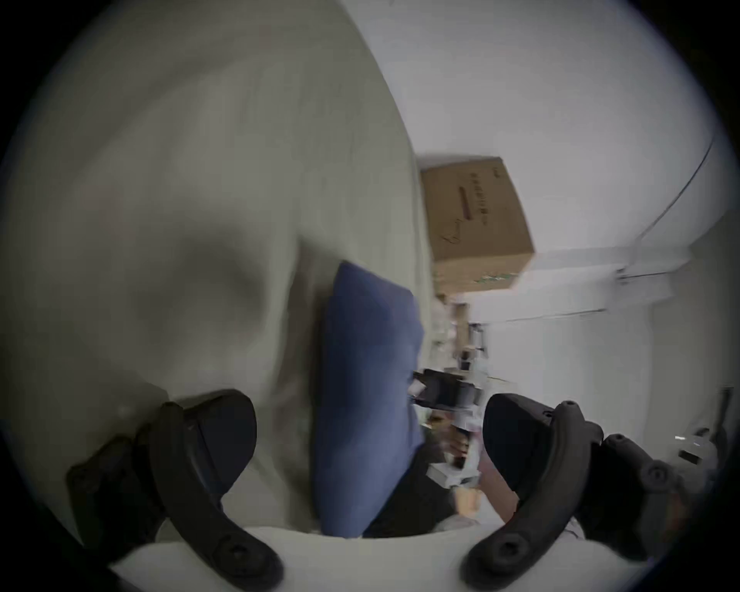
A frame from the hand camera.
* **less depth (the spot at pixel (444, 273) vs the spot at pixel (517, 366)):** The spot at pixel (444, 273)
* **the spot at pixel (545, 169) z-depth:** 86.7 centimetres
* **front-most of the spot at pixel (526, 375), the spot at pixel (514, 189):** The spot at pixel (514, 189)
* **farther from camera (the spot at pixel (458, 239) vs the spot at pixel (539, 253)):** The spot at pixel (539, 253)
